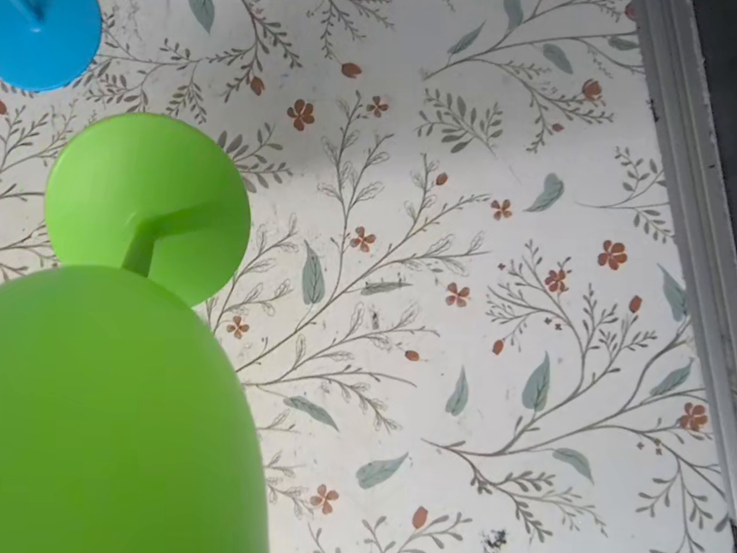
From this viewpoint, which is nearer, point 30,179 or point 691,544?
point 30,179

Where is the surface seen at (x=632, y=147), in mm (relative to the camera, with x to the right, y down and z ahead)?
(151, -71, 374)

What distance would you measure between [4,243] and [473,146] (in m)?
0.282

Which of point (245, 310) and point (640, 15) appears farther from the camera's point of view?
point (640, 15)

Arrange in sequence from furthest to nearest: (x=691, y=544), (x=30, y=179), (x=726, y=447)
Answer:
(x=726, y=447) > (x=691, y=544) > (x=30, y=179)

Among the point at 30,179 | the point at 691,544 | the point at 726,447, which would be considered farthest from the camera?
the point at 726,447

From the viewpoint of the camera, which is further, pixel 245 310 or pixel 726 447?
pixel 726 447

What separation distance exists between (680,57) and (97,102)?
38.4 cm

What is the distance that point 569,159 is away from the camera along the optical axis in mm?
367

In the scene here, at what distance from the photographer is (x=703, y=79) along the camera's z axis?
0.442m

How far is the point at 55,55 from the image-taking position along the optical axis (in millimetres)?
321

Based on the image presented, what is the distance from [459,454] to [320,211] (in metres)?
0.153

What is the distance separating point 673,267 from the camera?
0.369 m

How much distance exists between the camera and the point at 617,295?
362 millimetres

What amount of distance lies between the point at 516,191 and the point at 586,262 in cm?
5.6

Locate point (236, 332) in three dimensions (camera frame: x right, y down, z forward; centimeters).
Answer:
(-7.9, 3.0, 32.4)

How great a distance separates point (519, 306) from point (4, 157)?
0.314 m

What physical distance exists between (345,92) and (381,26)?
45 millimetres

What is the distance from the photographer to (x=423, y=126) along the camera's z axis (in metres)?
0.356

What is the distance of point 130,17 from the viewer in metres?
0.334

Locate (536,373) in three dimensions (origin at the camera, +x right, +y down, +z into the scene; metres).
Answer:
(0.091, 0.052, 0.349)

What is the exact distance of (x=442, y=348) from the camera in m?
0.342

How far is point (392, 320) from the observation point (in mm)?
340
